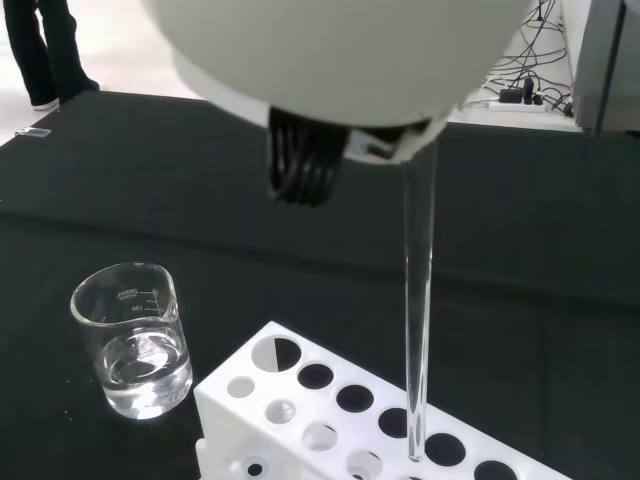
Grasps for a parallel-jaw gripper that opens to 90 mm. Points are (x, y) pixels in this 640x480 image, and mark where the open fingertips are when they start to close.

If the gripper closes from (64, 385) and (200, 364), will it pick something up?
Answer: No

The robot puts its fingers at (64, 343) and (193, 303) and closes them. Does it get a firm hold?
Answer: Yes

